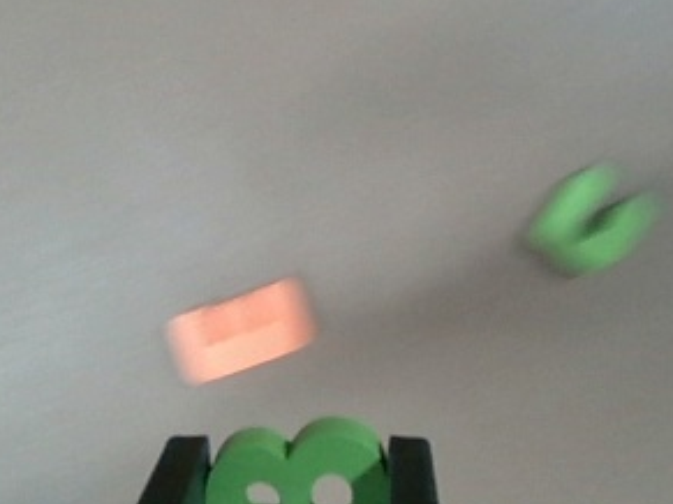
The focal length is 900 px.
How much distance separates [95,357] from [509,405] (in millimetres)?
119

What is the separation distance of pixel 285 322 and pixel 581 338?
0.08 meters

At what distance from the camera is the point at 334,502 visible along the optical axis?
23.2 centimetres

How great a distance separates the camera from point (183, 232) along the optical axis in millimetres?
256

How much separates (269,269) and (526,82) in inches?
3.56

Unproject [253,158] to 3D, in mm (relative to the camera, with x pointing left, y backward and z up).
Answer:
(24, -254, 27)

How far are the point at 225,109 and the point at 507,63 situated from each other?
81 millimetres

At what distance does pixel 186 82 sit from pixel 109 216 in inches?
1.73

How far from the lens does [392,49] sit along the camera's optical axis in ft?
0.83

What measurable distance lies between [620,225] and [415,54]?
76 millimetres

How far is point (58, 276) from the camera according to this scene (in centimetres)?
25.7

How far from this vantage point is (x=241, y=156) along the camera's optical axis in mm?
254

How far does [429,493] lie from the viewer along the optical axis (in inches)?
5.63

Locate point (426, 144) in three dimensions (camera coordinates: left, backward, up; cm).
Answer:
(-2.6, -25.4, 3.1)

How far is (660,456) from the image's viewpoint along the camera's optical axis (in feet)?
0.85

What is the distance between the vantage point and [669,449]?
0.26 meters

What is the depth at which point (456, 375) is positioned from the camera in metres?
0.26

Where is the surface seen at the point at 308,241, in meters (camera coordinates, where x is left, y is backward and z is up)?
(0.008, -0.256, 0.003)
